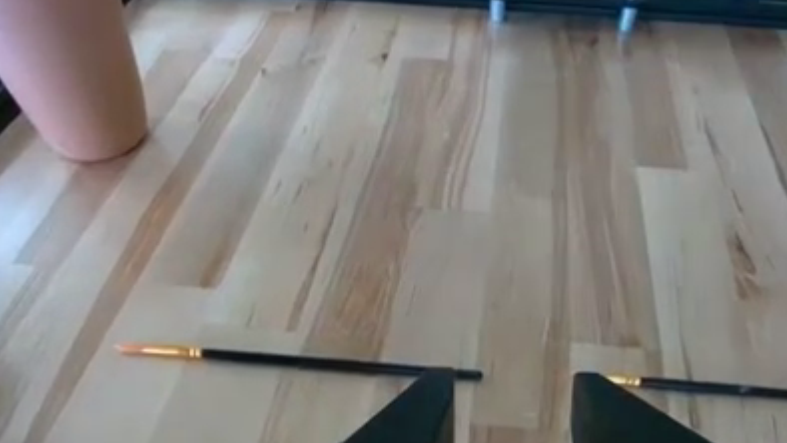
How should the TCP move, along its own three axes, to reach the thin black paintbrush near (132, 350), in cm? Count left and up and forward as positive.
[16.5, -7.1, 18.0]

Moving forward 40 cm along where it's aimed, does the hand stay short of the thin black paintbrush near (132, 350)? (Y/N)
N.

